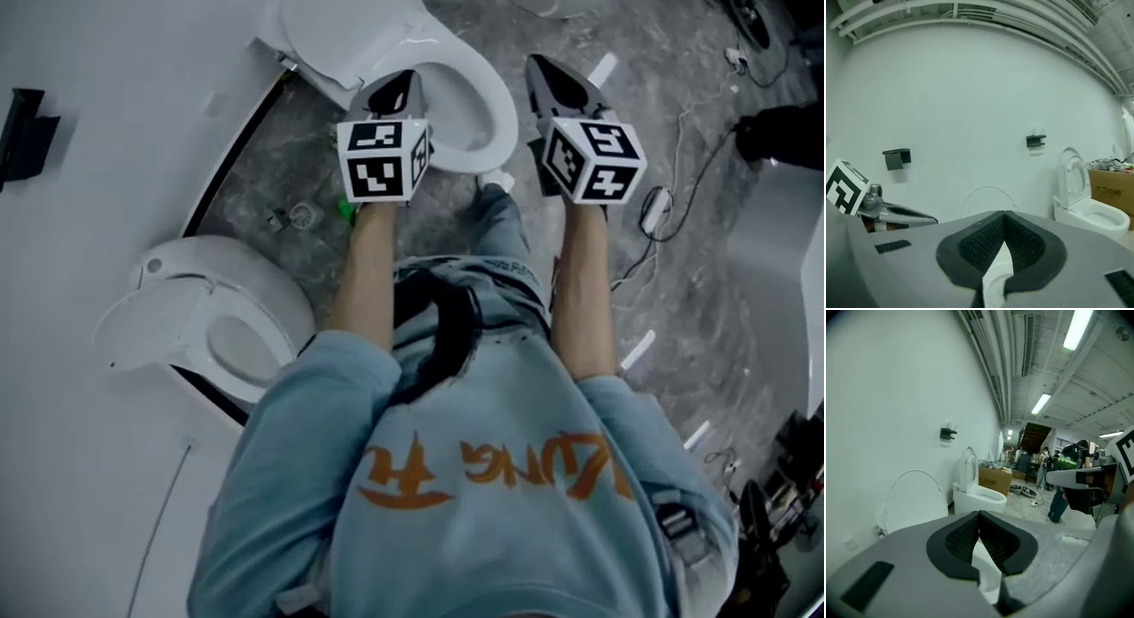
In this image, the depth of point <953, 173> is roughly 0.826 m.
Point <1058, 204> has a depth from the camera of 0.733 m.
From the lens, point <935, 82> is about 0.817 m away.
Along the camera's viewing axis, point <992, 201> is 0.851 m out.
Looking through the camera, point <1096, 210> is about 0.522 m away.
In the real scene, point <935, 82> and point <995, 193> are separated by 1.067 m, point to point.
